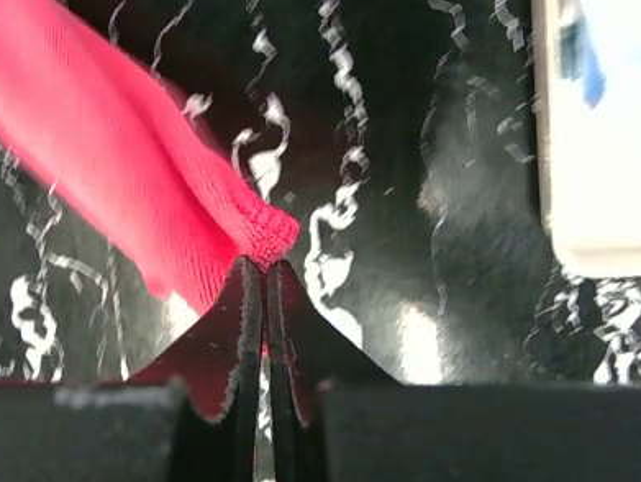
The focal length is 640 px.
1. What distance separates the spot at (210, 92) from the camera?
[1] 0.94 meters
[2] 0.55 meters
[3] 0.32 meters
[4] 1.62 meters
[3] 0.32 meters
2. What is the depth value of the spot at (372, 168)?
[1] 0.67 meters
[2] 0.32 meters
[2] 0.32 meters
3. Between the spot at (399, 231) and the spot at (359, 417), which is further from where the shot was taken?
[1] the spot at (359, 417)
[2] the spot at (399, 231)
[2] the spot at (399, 231)
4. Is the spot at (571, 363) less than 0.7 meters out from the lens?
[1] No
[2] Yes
[2] Yes
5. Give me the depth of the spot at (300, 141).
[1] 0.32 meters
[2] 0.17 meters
[1] 0.32 meters
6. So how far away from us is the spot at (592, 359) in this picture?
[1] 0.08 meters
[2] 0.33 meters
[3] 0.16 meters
[2] 0.33 meters
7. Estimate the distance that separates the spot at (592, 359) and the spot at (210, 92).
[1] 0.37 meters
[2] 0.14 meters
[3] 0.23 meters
[3] 0.23 meters
